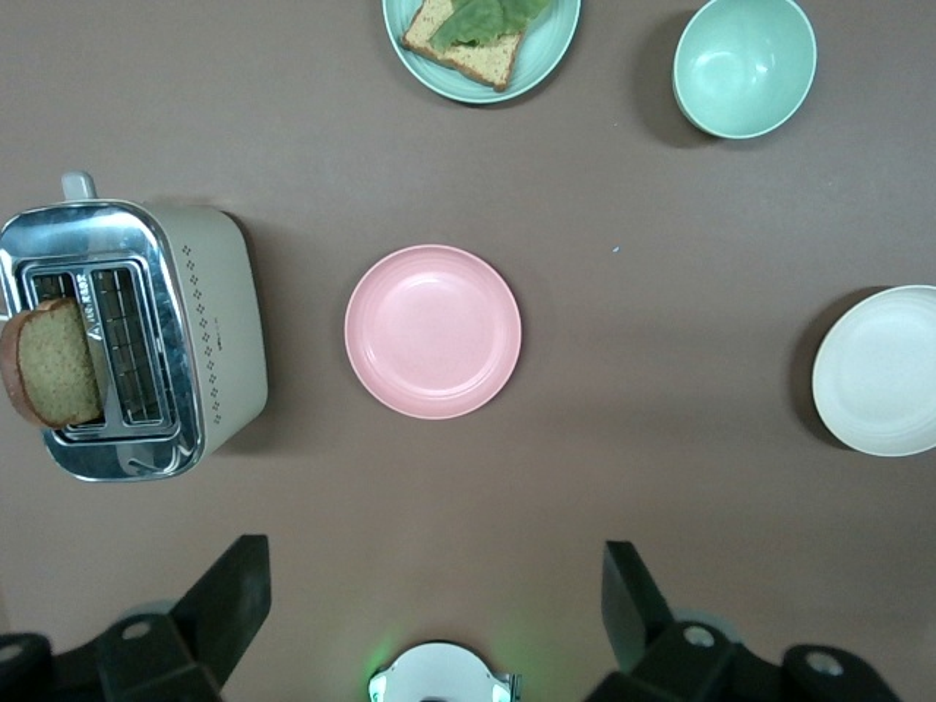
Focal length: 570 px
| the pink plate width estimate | 20.1 cm |
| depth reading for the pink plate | 65.8 cm |
